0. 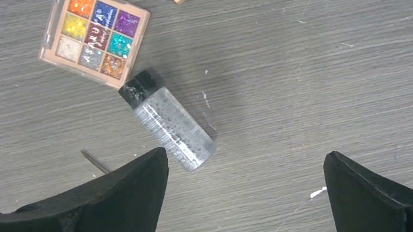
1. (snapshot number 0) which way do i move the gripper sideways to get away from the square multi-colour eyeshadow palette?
Right
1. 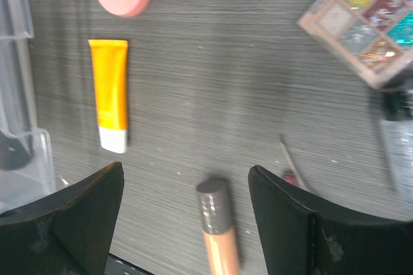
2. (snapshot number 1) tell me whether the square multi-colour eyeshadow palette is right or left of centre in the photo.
Right
